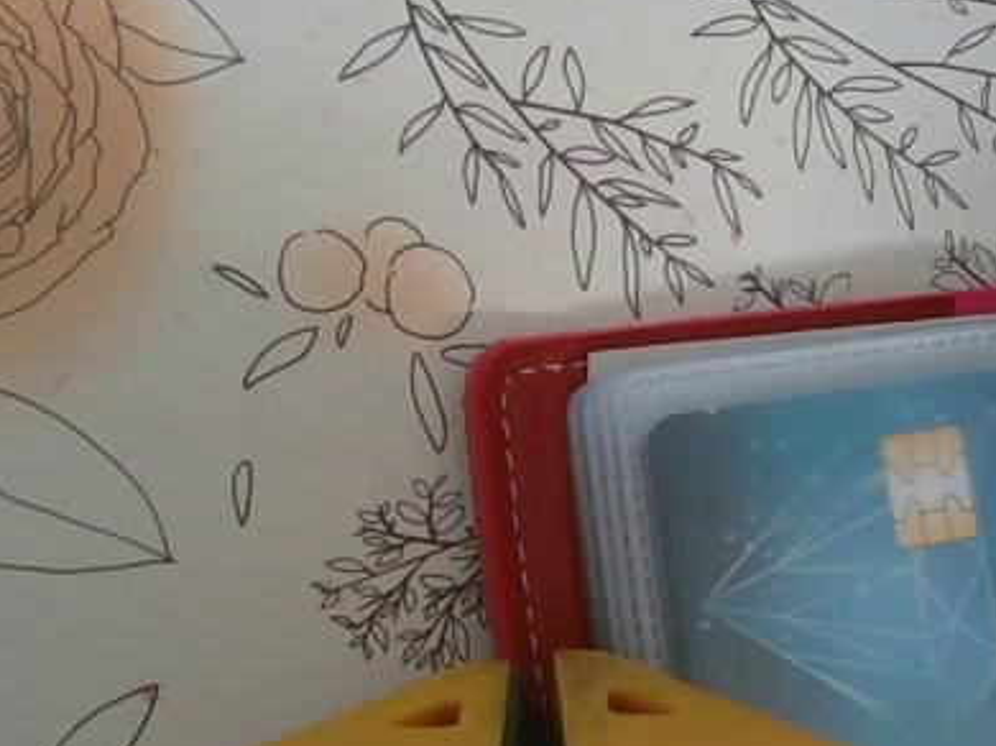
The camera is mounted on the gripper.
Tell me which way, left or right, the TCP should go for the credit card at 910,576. Going by the photo, right.
